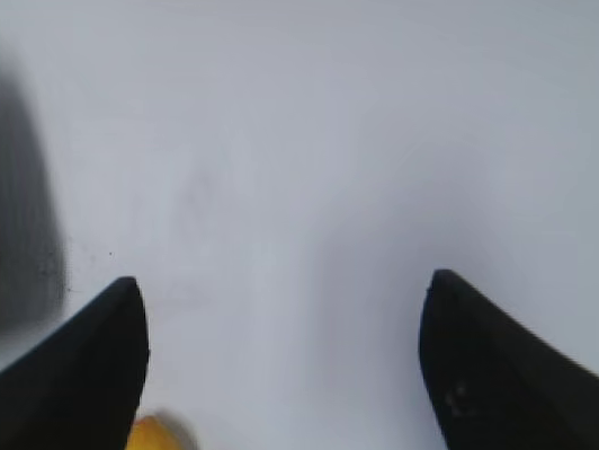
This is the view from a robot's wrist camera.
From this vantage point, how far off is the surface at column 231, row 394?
37.6 centimetres
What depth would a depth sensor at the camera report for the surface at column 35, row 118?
35.0 centimetres
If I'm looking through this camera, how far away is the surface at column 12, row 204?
35.3 centimetres
